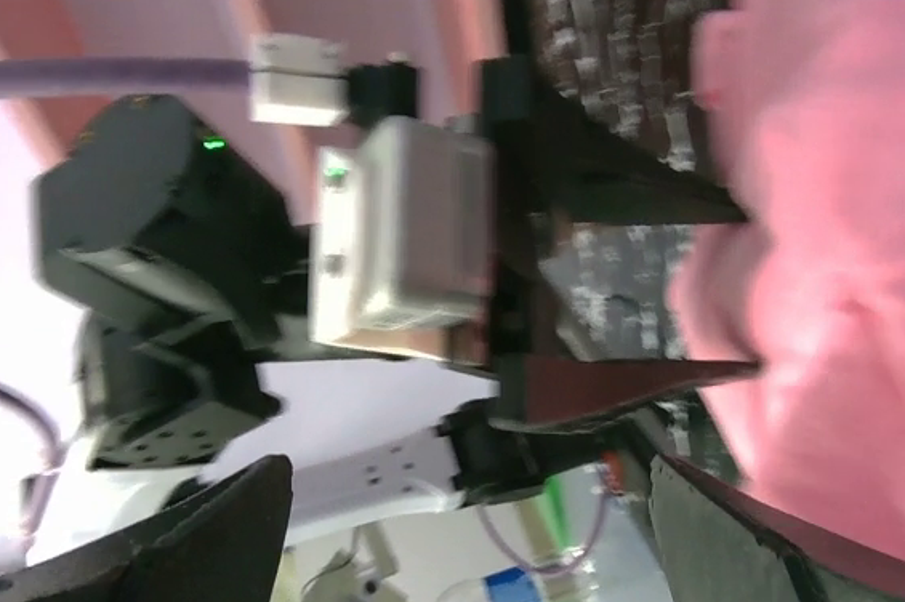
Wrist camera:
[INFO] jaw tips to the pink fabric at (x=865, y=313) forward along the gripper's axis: 4 cm
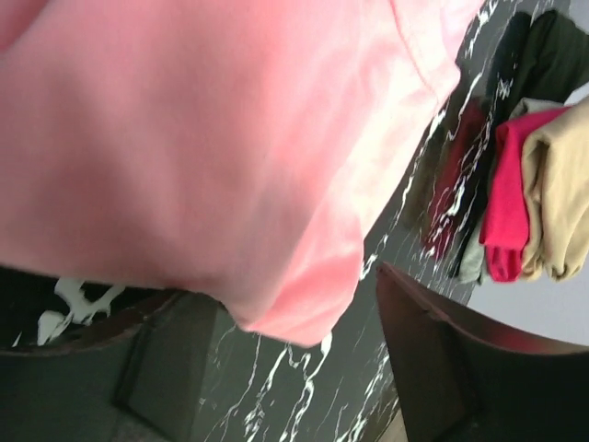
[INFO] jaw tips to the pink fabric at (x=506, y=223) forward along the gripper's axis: 18 cm
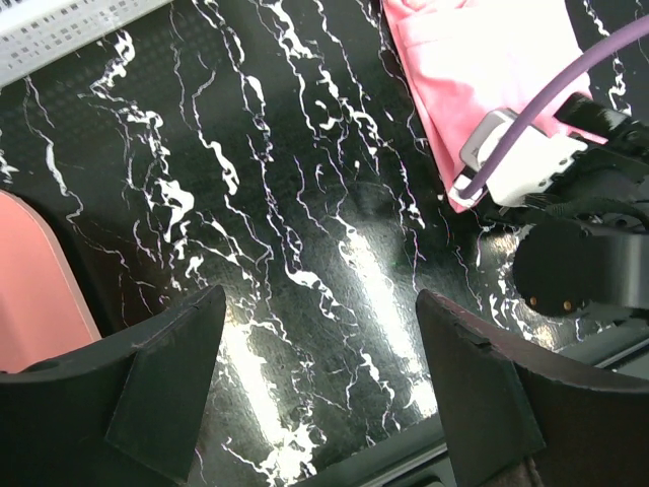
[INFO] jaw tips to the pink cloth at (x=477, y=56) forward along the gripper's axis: 31 cm
